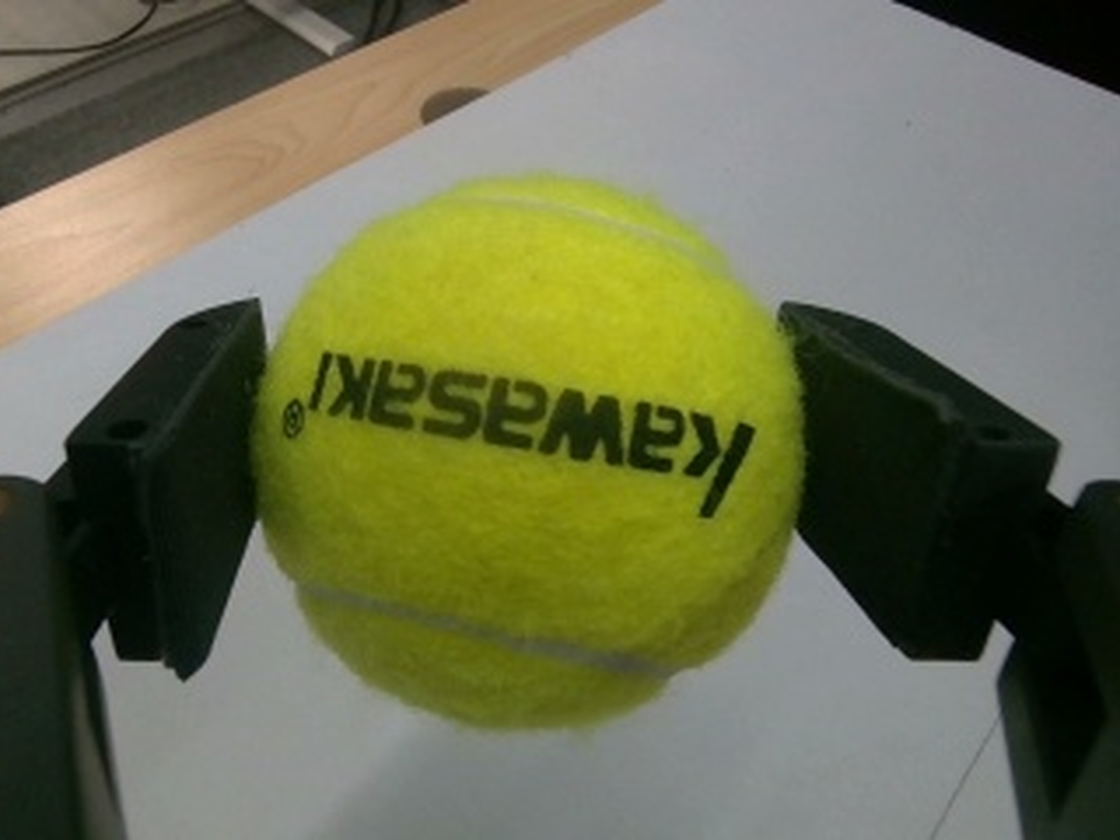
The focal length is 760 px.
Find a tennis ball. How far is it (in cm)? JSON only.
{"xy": [526, 446], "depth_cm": 8.1}
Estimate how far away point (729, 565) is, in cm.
8.5
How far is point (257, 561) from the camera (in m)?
0.218
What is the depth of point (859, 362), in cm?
9.1
